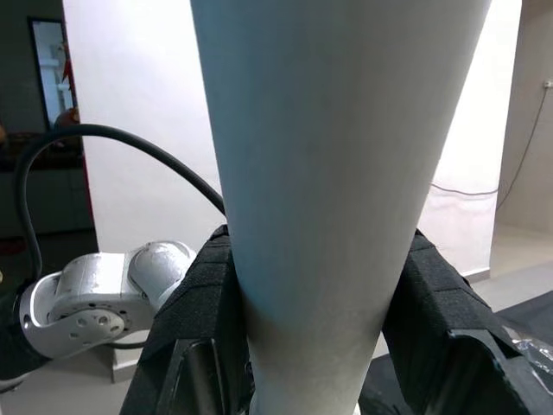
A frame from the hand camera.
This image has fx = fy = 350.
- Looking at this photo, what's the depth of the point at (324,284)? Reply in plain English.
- From where the picture was taken, the point at (324,284) is about 6.1 cm away.
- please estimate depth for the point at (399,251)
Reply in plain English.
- Relative to the camera, the point at (399,251) sits at a depth of 6.2 cm.
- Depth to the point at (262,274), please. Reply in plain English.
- The point at (262,274) lies at roughly 6.4 cm from the camera.
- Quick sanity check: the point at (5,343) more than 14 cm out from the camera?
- Yes.
